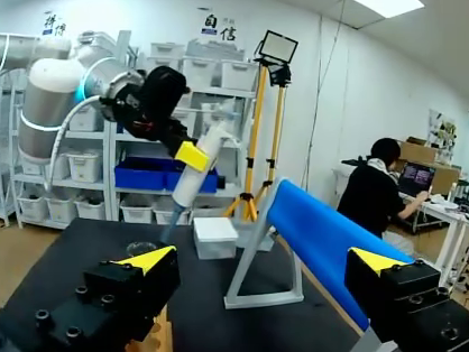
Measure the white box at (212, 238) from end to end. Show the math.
Real span ≈ 10.9 cm
Endpoints: (194, 238), (237, 238)
Apparent span = 237 − 194 = 43 px
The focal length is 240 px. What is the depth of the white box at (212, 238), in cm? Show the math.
Distance from the camera = focal length × real span ÷ apparent span = 240 × 10.9 ÷ 43 = 60.8 cm
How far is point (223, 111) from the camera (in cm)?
165.9
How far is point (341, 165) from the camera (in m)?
2.378
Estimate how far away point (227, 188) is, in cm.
201.0
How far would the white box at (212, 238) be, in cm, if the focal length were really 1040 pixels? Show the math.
Distance from the camera = focal length × real span ÷ apparent span = 1040 × 10.9 ÷ 43 = 263.6 cm
